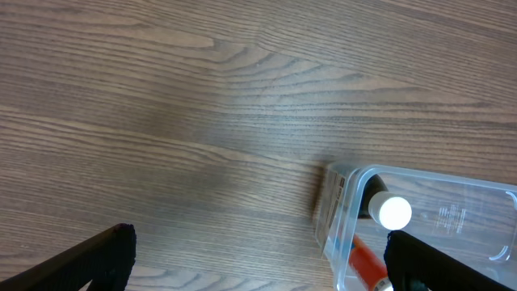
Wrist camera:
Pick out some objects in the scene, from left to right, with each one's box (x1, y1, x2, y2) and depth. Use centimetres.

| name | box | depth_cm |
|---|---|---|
| clear plastic bin | [316, 162, 517, 291] | 36.6 |
| red bottle | [348, 235, 393, 291] | 22.9 |
| black bottle white cap | [368, 191, 412, 230] | 22.3 |

